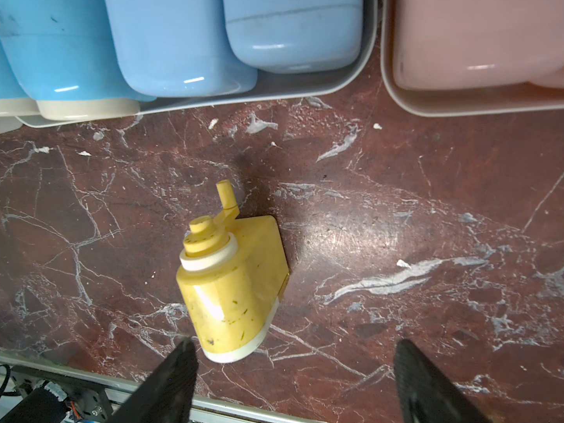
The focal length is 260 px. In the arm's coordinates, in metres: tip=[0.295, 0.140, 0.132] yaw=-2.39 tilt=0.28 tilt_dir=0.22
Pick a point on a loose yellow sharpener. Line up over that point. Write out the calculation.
Loose yellow sharpener: pixel (231, 281)
Going straight down, the gripper lands at: (333, 221)
Offset right in the image ≈ -0.051 m
Offset up in the image ≈ -0.011 m
Image right, in the arm's axes = (cos(yaw), sin(yaw)) = (cos(-2.39), sin(-2.39)) = (-0.731, -0.683)
Image up, in the arm's axes = (-sin(yaw), cos(yaw)) = (0.683, -0.731)
Move = offset right × image right + offset up × image up = -0.051 × (-0.731, -0.683) + (-0.011) × (0.683, -0.731) = (0.030, 0.043) m
Goal = tip + move = (0.295, 0.140) + (0.030, 0.043) = (0.325, 0.183) m
Length of the move = √(0.030² + 0.043²) = 0.052 m
Lined up to begin with (within 0.02 m)? 0.052 ≥ 0.02, so no
